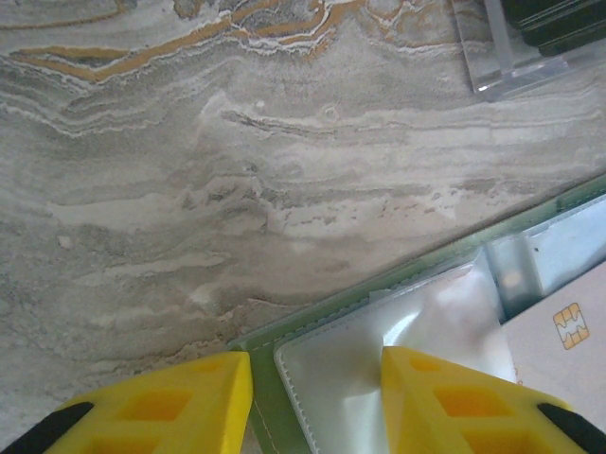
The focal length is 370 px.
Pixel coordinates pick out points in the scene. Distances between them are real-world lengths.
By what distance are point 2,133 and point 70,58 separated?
0.83 inches

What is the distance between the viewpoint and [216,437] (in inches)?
2.62

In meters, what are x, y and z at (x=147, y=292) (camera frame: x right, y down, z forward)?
(-0.038, 0.015, 0.087)

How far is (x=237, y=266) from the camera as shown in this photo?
90 mm

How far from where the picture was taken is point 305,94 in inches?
3.49

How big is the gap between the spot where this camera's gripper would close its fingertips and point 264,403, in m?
0.015

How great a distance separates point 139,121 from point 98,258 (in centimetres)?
3.2

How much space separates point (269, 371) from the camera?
9.2cm

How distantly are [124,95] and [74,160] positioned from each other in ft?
0.059

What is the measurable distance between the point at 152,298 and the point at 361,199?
56 mm

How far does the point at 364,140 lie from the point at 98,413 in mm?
79

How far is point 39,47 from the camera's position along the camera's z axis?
76 millimetres

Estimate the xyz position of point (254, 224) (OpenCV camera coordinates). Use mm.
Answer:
(-13, -1, 90)

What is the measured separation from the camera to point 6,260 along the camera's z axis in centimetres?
7.9

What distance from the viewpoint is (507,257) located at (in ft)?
0.328

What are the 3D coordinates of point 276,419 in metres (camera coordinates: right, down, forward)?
(-0.008, 0.049, 0.093)

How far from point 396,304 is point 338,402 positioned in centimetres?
2.8

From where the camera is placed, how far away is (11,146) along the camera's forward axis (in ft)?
0.252

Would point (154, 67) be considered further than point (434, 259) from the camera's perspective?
No

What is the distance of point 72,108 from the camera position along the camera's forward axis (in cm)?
7.8

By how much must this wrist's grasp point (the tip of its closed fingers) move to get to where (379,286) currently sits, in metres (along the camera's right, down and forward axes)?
(0.018, -0.019, 0.006)

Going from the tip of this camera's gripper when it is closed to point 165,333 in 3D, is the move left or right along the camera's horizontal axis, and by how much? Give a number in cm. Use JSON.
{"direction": "left", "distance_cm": 3.5}
